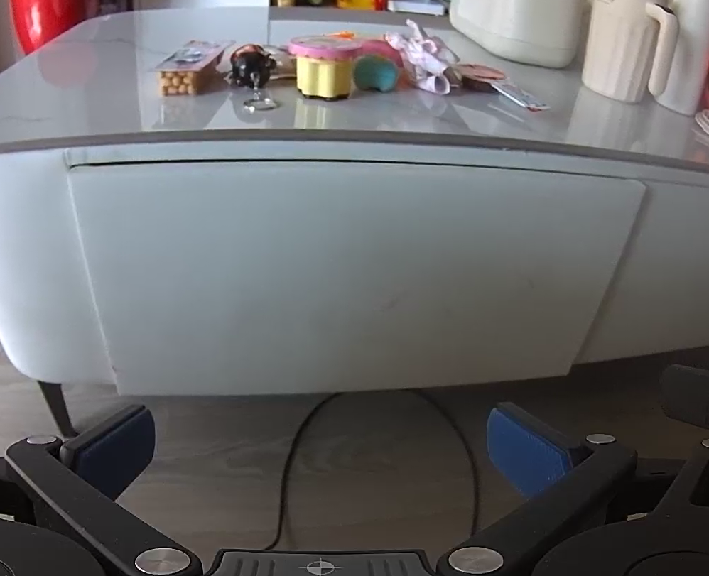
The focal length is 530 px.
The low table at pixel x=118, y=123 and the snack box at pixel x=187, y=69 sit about 7.0 cm from each other.
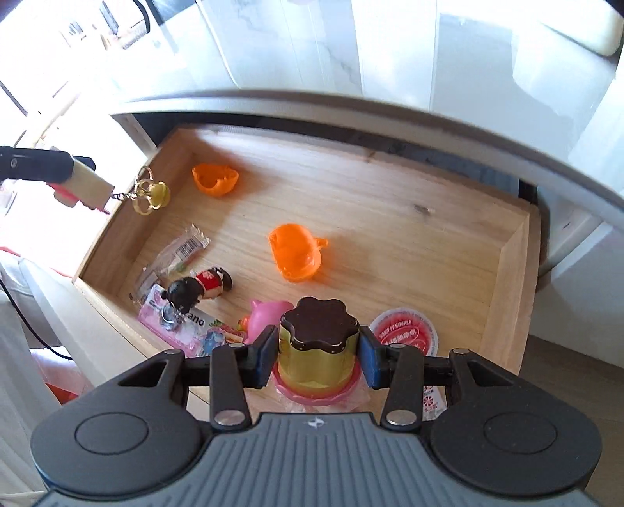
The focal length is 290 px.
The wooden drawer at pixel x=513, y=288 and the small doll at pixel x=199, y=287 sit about 26.2 cm from each other.
